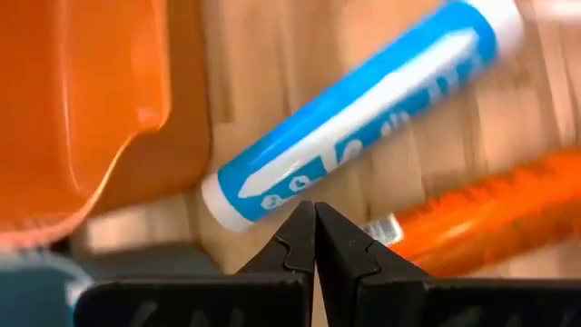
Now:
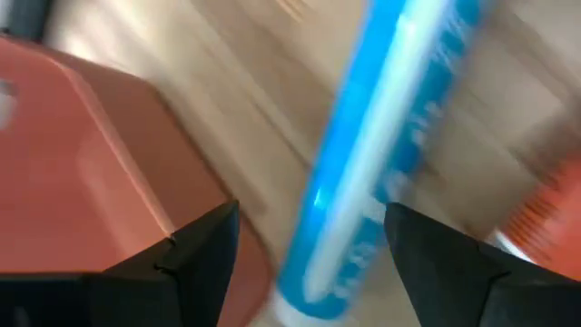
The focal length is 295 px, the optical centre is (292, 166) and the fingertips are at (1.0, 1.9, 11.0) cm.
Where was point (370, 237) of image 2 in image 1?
[312, 174]
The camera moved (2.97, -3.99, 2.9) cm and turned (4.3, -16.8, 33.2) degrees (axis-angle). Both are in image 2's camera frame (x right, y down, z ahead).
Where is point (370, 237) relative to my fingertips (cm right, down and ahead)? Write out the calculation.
Match in image 1: (312, 174)
Lens distortion: small
Without the rotation = (312, 174) rotated by (-4.3, 16.8, -33.2) degrees = (406, 158)
Shift in y = 158 - 237 = -79 px
Pixels from centre = 158 - 166 = -8 px
Depth = (focal length · move down - pixels from centre · move ahead) / shift = (295 · (-3.99) - (-8) · 2.9) / (-79) = (-1177.05 - (-23.2)) / (-79) = -1153.85 / (-79) = 14.6 cm
Right of the camera = (x - centre x) · depth / focal length = (370 - 292) · 14.6 / 295 = 3.9 cm
Down from the camera = (y - centre y) · depth / focal length = (237 - 166) · 14.6 / 295 = 3.5 cm
From the fingertips = (right, down, depth) - fingertips = (3.9, 3.5, 14.6) - (1.0, 1.9, 11.0) = (2.9, 1.6, 3.6) cm
Between the fingers? no
